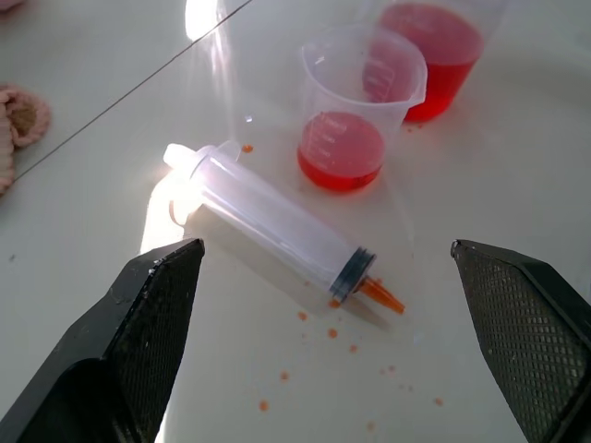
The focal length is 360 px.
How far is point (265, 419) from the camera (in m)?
0.20
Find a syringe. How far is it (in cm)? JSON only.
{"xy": [335, 263], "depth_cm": 22.2}
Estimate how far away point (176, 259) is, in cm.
8.2
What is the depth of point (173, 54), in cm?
36.5
